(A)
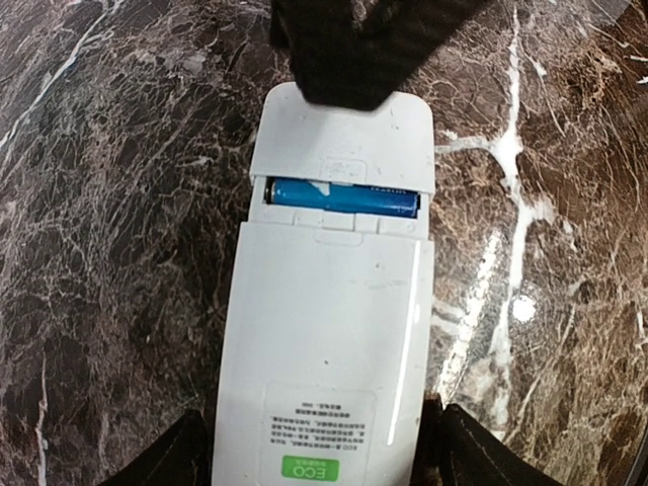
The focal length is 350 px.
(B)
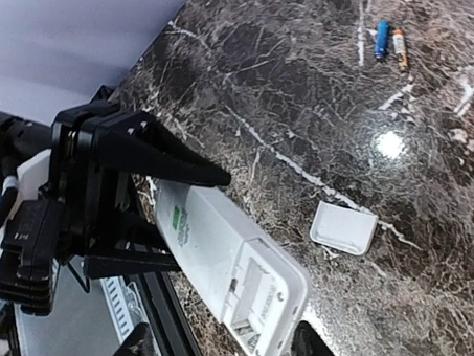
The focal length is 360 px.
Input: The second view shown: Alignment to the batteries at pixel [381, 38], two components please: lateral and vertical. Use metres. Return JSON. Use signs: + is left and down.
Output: {"left_m": -0.157, "down_m": -0.056}
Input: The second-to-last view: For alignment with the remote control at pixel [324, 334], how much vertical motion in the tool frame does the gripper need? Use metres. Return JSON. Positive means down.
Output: {"down_m": -0.031}
